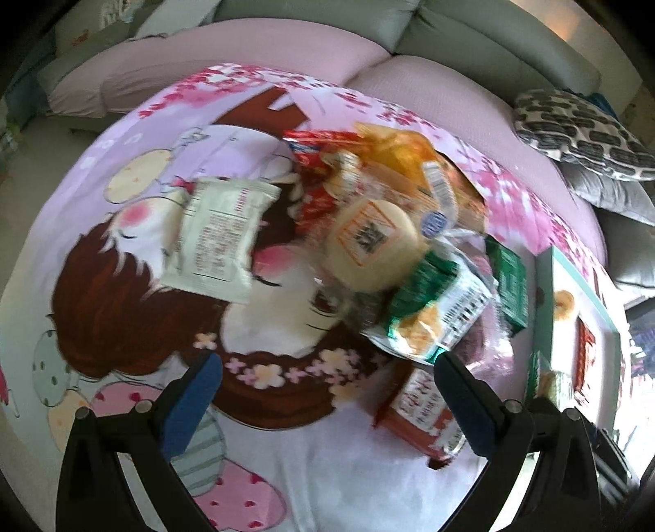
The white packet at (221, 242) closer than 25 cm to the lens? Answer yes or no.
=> Yes.
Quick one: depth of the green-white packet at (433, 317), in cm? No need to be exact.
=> From where the picture was taken, the green-white packet at (433, 317) is about 12 cm away.
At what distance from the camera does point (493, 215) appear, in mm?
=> Measured from the camera, point (493, 215) is 227 mm away.
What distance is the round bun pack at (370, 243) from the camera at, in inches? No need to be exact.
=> The round bun pack at (370, 243) lies at roughly 5 in from the camera.
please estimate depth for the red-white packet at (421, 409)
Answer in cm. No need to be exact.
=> From the viewpoint of this photo, the red-white packet at (421, 409) is 12 cm away.
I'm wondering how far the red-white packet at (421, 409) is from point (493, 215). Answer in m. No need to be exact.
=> A string stretched from point (493, 215) to the red-white packet at (421, 409) would measure 0.22 m.
